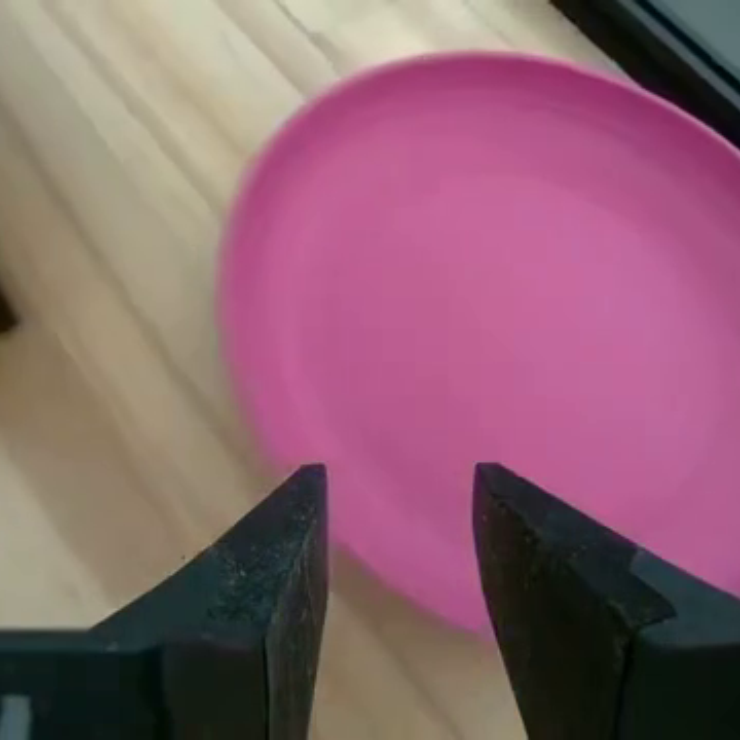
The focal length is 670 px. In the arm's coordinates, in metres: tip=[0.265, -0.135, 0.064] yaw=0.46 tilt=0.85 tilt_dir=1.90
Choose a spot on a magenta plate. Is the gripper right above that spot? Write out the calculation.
Magenta plate: at (535, 290)
Going straight down, the gripper lands at: (353, 566)
Gap right in the picture ≈ 0.064 m
Gap up in the picture ≈ 0.095 m
Picture right, in the arm's axes = (cos(yaw), sin(yaw)) = (cos(0.46), sin(0.46)) = (0.896, 0.444)
Picture up, in the arm's axes = (-sin(yaw), cos(yaw)) = (-0.444, 0.896)
Move = gap right × picture right + gap up × picture up = 0.064 × (0.896, 0.444) + 0.095 × (-0.444, 0.896) = (0.015, 0.114) m
Target = tip + move = (0.265, -0.135) + (0.015, 0.114) = (0.280, -0.021) m
Distance to move = √(0.015² + 0.114²) = 0.115 m
Lined up (within 0.02 m)? 0.115 ≥ 0.02, so no
